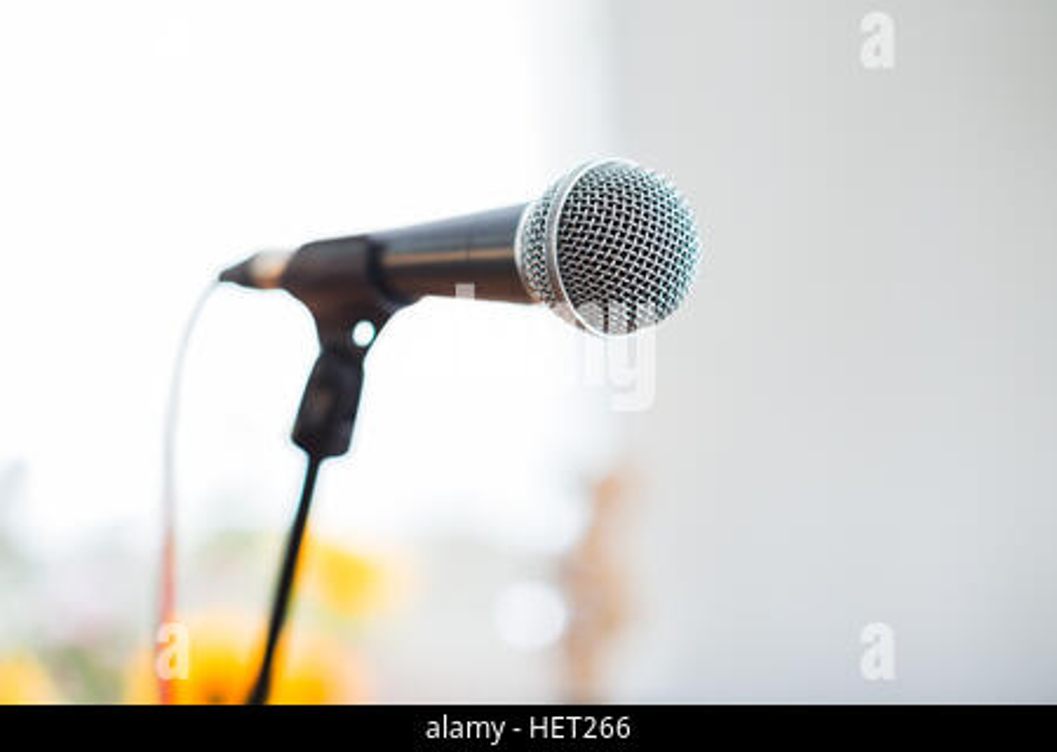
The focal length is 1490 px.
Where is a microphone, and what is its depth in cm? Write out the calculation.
Pixel: (517, 254)
Opposite edges: (221, 278), (696, 240)
Size in pixels = sqrt((696 - 221)**2 + (278 - 240)**2) = 477 px
Physical size ~ 14.1 cm
Depth = focal length * physical size / size in pixels = 1490 * 14.1 / 477 = 44.0 cm
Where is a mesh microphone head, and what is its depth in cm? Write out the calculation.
Pixel: (609, 247)
Opposite edges: (517, 247), (698, 247)
Size in pixels = 698 - 517 = 181 px
Physical size ~ 5.3 cm
Depth = focal length * physical size / size in pixels = 1490 * 5.3 / 181 = 43.6 cm
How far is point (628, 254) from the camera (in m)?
0.430
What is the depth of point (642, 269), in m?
0.432
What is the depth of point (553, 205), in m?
0.433
